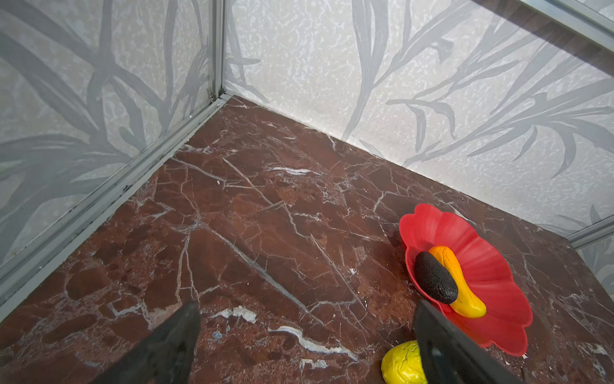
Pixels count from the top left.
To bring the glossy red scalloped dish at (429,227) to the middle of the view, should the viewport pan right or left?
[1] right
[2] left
1
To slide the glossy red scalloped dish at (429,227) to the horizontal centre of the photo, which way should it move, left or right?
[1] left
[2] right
1
